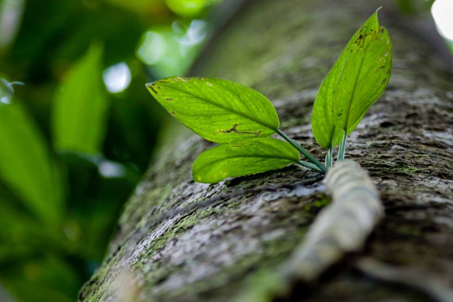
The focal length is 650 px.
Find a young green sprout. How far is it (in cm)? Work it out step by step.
Pixel: (262, 119)
Edges: (199, 135), (389, 76)
Apparent size = sqrt((389 - 199)**2 + (135 - 76)**2) = 199 px
Physical size ~ 7.7 cm
Distance from the camera = focal length * physical size / apparent size = 650 * 7.7 / 199 = 25.2 cm
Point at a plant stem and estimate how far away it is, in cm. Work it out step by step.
Pixel: (302, 151)
Edges: (275, 130), (326, 170)
Apparent size = sqrt((326 - 275)**2 + (170 - 130)**2) = 65 px
Physical size ~ 2.5 cm
Distance from the camera = focal length * physical size / apparent size = 650 * 2.5 / 65 = 25.0 cm
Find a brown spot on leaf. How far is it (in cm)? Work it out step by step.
Pixel: (238, 132)
Edges: (219, 130), (262, 132)
Apparent size = sqrt((262 - 219)**2 + (132 - 130)**2) = 43 px
Physical size ~ 1.7 cm
Distance from the camera = focal length * physical size / apparent size = 650 * 1.7 / 43 = 25.7 cm
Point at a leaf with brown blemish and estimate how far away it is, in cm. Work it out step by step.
Pixel: (352, 83)
Edges: (321, 144), (376, 11)
Apparent size = sqrt((376 - 321)**2 + (144 - 11)**2) = 144 px
Physical size ~ 5.4 cm
Distance from the camera = focal length * physical size / apparent size = 650 * 5.4 / 144 = 24.4 cm
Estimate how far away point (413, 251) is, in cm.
19.0
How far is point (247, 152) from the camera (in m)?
0.255
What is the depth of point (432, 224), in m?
0.205
